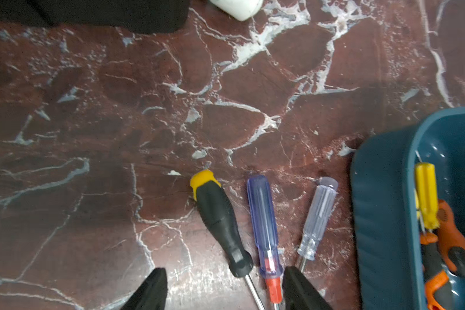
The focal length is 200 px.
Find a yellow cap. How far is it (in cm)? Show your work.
Location: (204, 176)
Edge pixels: (192, 188), (214, 176)
Size in pixels = √((214 - 192)² + (188 - 176)²) = 25 px
True size ≈ 1.8 cm
Distance from the camera = focal length · true size / size in pixels = 200 · 1.8 / 25 = 14.4 cm
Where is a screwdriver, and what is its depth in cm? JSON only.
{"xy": [214, 205], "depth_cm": 14.7}
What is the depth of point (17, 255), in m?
0.138
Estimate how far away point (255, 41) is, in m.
0.185
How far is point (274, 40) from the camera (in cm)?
19.0
